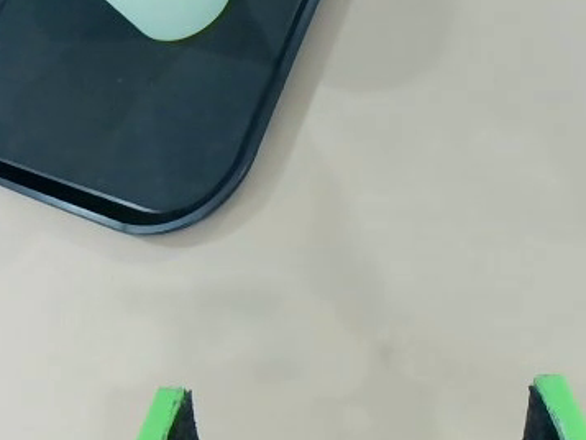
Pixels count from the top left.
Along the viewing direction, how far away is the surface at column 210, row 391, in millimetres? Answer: 291 mm
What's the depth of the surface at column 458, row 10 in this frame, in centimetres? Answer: 30.3 cm
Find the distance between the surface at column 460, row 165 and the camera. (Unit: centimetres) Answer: 28.4 cm
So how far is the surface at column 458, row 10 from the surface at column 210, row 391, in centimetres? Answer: 24.1 cm
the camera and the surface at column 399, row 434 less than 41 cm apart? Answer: Yes
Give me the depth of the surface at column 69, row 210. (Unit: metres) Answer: 0.326 m
